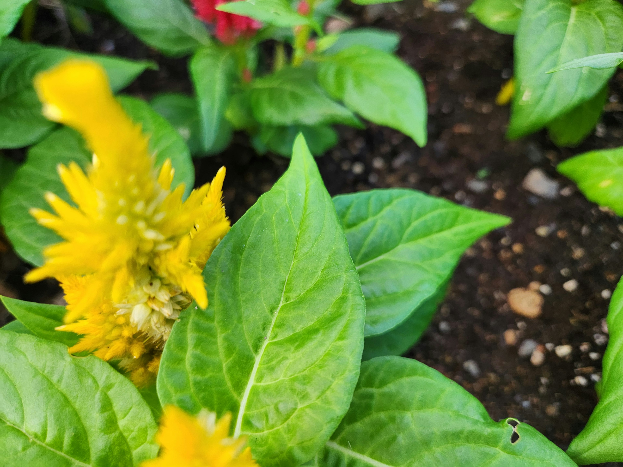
From the image, the width of the green leaf at (405, 248) is estimated at 4.2cm.
The distance separating the leaf midrib at (269, 330) and the yellow plumed flower spike at (122, 226) is roughly 4.9cm.
The width of the yellow plumed flower spike at (122, 226) is 4.3cm.
